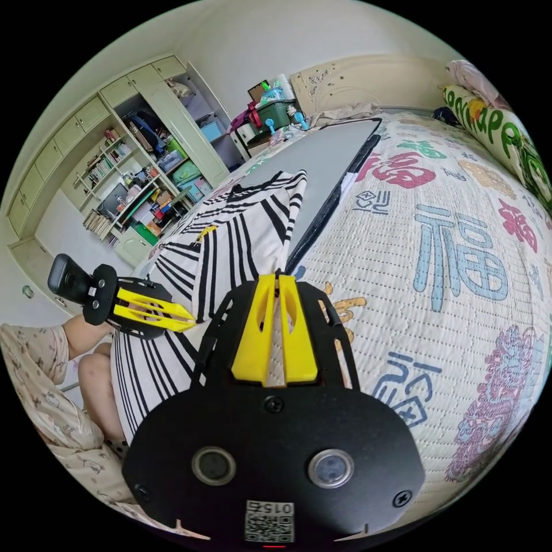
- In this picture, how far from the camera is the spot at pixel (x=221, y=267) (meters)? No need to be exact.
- 0.26 meters.
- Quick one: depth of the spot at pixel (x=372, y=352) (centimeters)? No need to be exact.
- 12 centimeters.
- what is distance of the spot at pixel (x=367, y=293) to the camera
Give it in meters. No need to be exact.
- 0.15 meters.
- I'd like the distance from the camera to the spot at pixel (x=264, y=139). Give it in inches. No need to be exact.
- 53 inches.
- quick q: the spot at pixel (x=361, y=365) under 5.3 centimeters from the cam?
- No.
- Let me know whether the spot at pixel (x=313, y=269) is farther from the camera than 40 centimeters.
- No.
